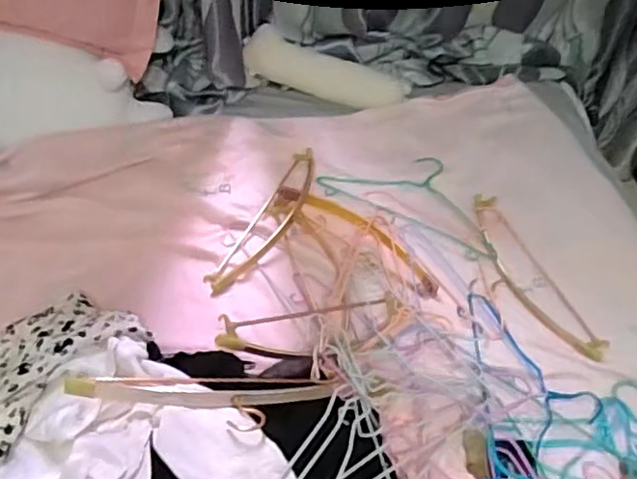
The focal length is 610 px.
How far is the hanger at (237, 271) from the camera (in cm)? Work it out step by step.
Endpoints: (313, 158), (212, 296)
Physical size ≈ 33.2 cm
Size in pixels = sqrt((313 - 212)^2 + (296 - 158)^2) = 171 px
Depth = focal length * physical size / size in pixels = 610 * 33.2 / 171 = 118.4 cm
